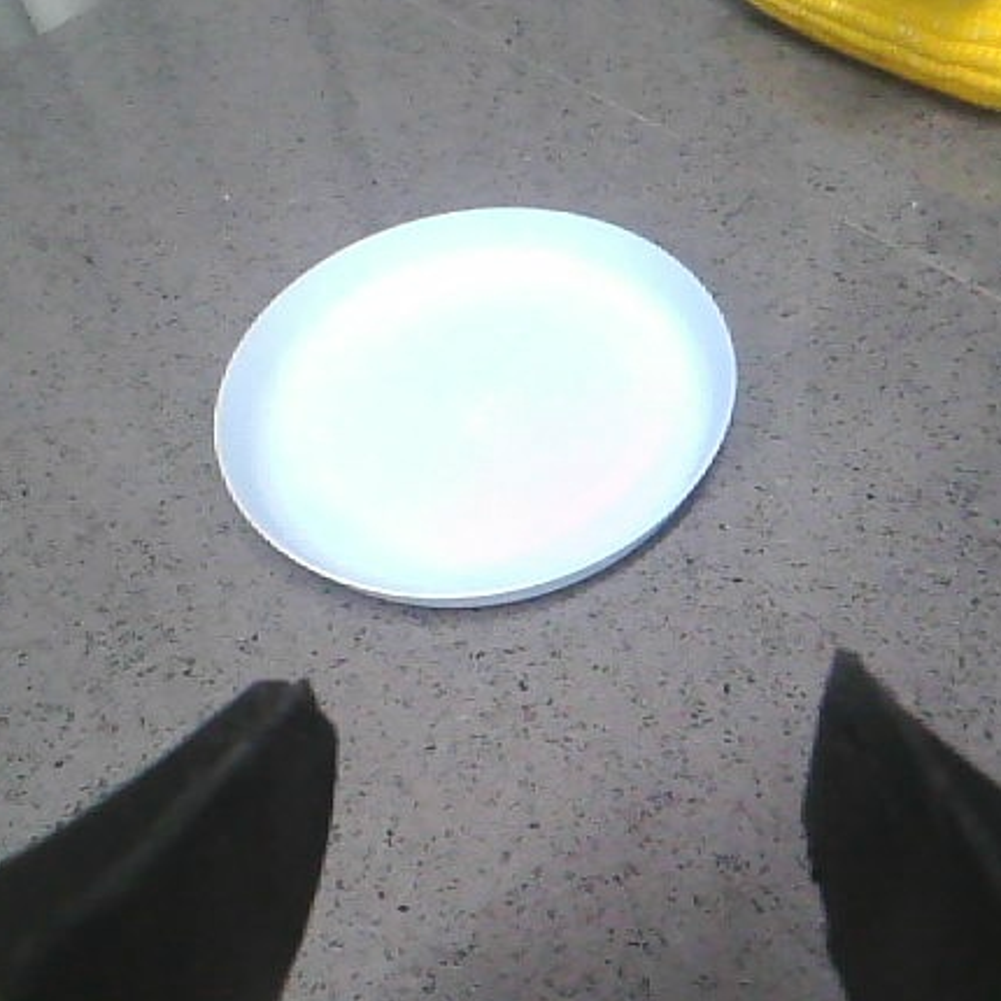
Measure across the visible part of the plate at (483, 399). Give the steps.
True size ~ 18.2 cm
Edge pixels: (228, 490), (725, 324)
Apparent size = sqrt((725 - 228)**2 + (490 - 324)**2) = 524 px
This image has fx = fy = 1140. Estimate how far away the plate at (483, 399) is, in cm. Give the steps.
Depth = focal length * true size / apparent size = 1140 * 18.2 / 524 = 39.6 cm
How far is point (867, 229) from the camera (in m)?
0.457
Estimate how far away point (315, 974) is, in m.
0.304
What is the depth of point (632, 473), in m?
0.389
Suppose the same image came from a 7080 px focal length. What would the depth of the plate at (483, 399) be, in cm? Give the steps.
Depth = focal length * true size / apparent size = 7080 * 18.2 / 524 = 245.9 cm
